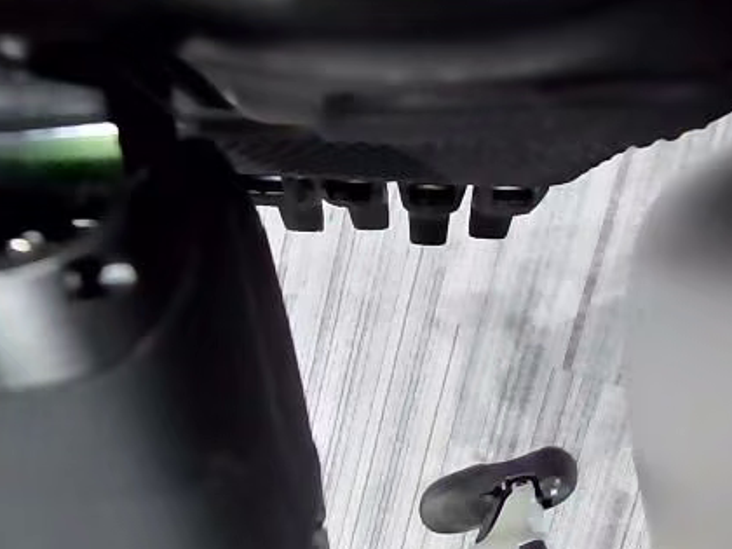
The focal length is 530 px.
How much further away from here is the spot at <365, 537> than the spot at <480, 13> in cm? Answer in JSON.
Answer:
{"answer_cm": 64.3}
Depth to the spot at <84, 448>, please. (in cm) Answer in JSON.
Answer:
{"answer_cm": 4.9}
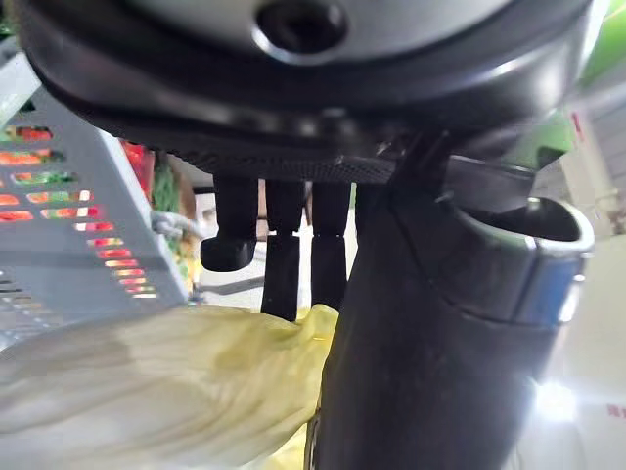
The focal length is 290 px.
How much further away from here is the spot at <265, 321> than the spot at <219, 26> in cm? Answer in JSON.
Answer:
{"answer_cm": 7.0}
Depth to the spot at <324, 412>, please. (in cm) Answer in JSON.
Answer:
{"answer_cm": 6.8}
